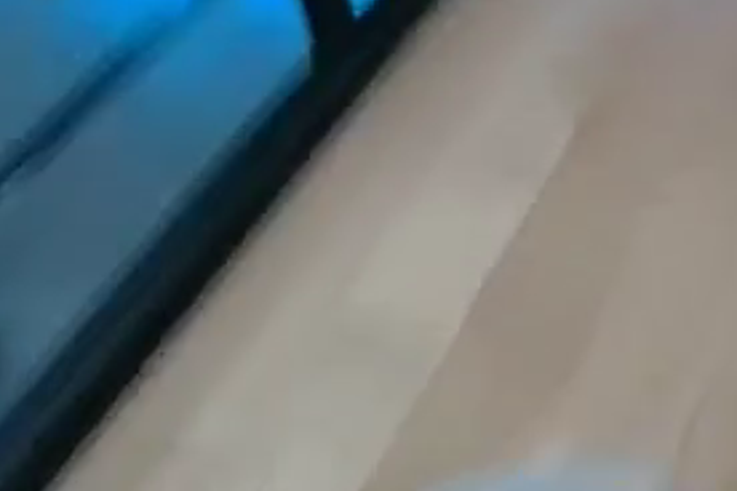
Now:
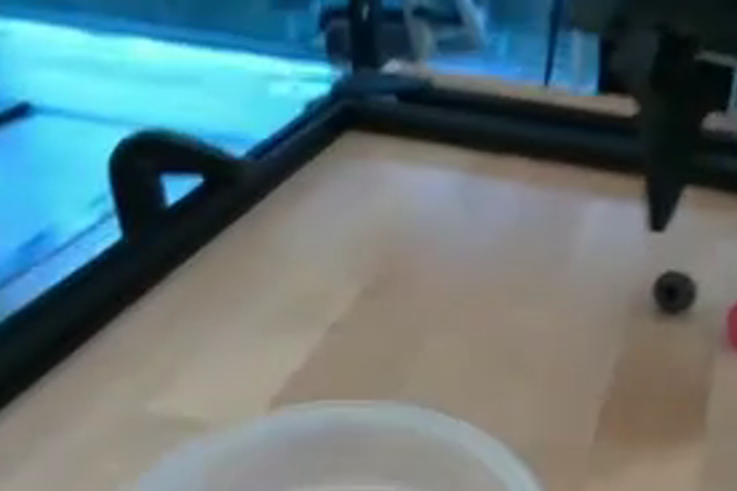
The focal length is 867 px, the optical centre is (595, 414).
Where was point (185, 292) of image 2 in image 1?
[374, 131]
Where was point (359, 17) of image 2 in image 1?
out of view
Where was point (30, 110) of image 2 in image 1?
out of view
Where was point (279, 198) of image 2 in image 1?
out of view
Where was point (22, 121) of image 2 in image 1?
out of view
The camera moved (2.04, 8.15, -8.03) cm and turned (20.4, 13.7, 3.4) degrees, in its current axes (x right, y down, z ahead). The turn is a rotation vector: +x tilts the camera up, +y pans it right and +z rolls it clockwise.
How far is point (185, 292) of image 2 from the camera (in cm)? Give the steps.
Match in image 1: (374, 131)
Lens distortion: small
Without the rotation = (374, 131) rotated by (-20.4, -13.7, -3.4) degrees = (142, 460)
Shift in y = 460 − 292 = 168 px
Pixels from centre = 460 − 414 = 46 px
Depth = (focal length × move down − pixels from centre × move ahead) / shift = (867 × 8.15 − 46 × (-8.03)) / 168 = (7066.05 − (-369.38)) / 168 = 7435.43 / 168 = 44.3 cm
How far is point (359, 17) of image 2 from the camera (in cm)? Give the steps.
Match in image 1: out of view, so can't triangulate
Estimated depth ≈ 195.9 cm
